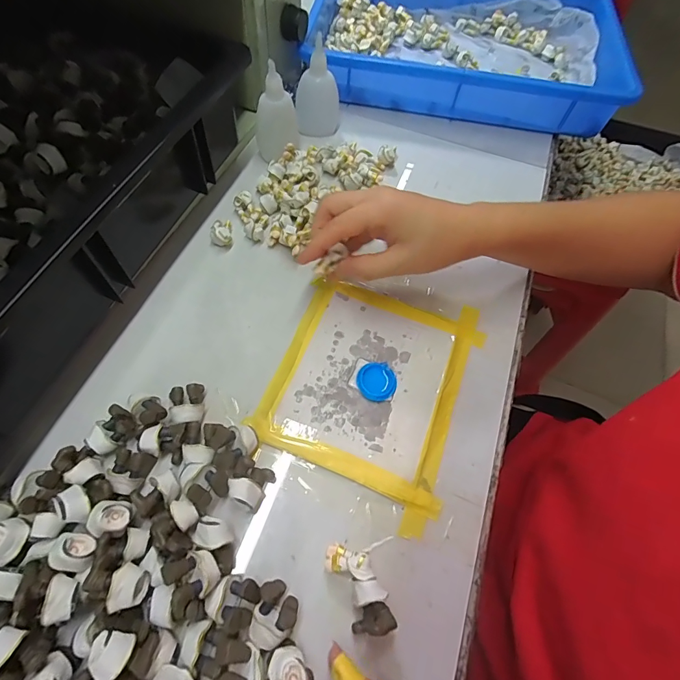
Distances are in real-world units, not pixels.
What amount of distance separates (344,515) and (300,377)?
0.328ft

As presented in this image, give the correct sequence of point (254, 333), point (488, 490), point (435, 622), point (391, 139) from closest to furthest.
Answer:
point (435, 622), point (488, 490), point (254, 333), point (391, 139)

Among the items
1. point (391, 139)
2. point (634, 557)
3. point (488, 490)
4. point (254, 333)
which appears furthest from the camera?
point (391, 139)

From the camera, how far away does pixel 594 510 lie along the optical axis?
0.263 m

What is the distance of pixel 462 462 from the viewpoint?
0.298 meters

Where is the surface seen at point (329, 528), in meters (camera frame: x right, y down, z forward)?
(-0.007, 0.122, 0.274)

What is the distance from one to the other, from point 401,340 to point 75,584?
25.9cm

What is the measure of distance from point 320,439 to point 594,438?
0.663ft

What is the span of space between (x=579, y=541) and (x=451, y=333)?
0.524ft

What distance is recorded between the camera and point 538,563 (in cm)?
29.6

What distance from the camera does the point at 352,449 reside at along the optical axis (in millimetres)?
292

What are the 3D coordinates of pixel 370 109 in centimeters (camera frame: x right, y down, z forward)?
(3.6, -27.4, 46.0)

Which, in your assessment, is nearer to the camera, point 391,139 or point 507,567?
point 507,567

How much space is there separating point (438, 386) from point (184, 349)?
0.660ft

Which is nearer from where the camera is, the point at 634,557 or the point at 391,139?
the point at 634,557

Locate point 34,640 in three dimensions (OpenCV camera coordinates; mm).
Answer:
(-158, 155, 218)

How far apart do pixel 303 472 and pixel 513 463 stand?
8.91 inches

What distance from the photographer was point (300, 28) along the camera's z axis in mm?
398

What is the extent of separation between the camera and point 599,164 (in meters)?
0.705

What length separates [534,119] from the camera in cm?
44.3

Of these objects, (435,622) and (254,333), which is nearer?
(435,622)

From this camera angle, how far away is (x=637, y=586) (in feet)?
0.708

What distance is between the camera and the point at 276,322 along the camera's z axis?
33.4 centimetres
